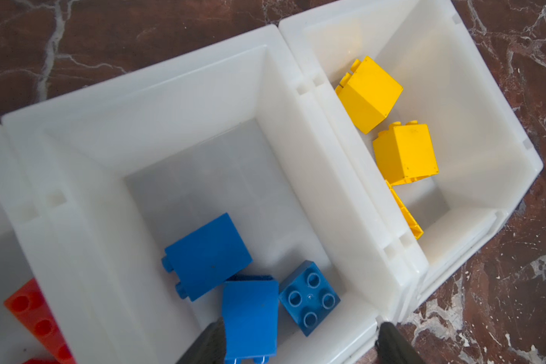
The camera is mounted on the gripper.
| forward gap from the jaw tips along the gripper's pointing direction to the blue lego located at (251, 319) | 3.9 cm |
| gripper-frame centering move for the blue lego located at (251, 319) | 2.7 cm left, 4.0 cm down |
